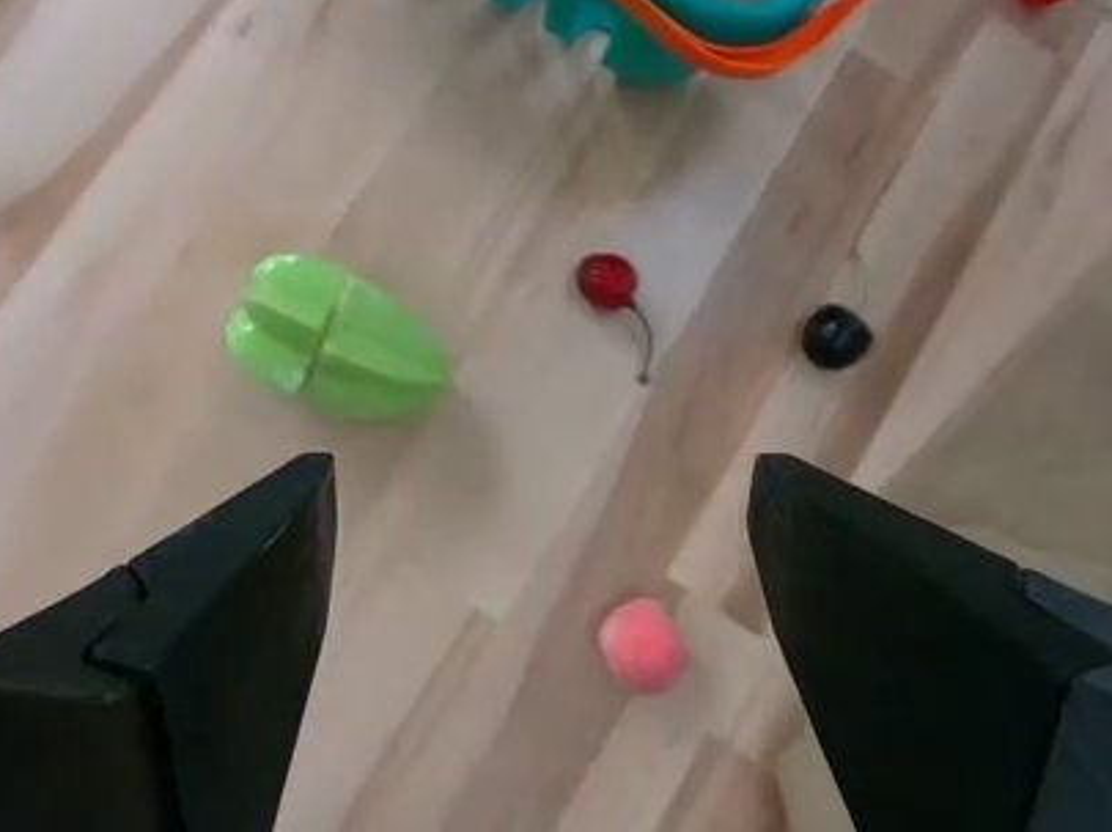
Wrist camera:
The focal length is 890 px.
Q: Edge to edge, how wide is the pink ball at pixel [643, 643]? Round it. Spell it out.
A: Three centimetres.
